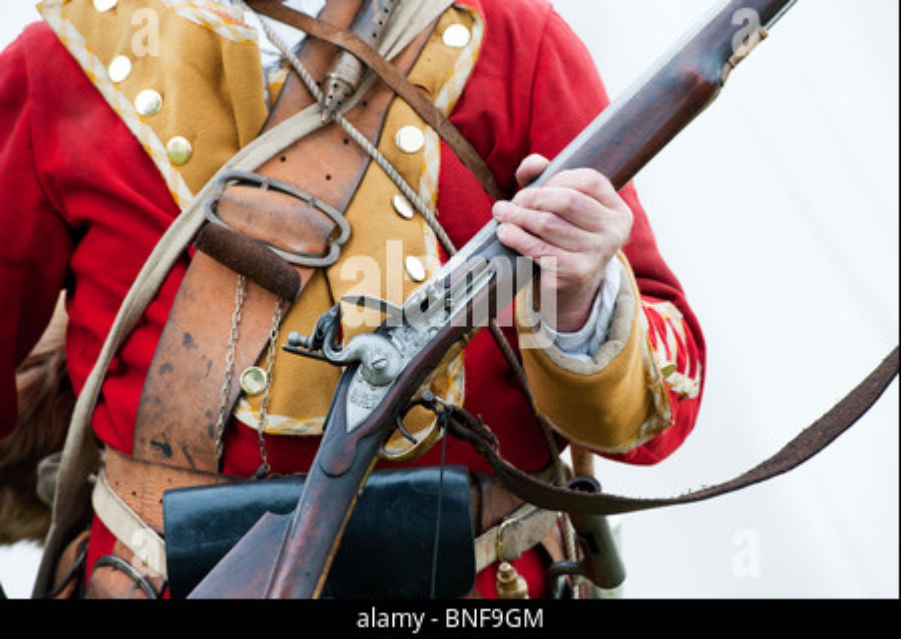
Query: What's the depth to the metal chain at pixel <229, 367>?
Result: 1.33 meters
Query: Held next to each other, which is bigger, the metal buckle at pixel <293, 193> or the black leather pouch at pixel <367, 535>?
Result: The black leather pouch
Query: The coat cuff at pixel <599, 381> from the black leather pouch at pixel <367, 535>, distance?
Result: 0.21 meters
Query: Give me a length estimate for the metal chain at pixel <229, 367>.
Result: 0.15 meters
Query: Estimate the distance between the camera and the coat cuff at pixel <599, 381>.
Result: 1.27 meters
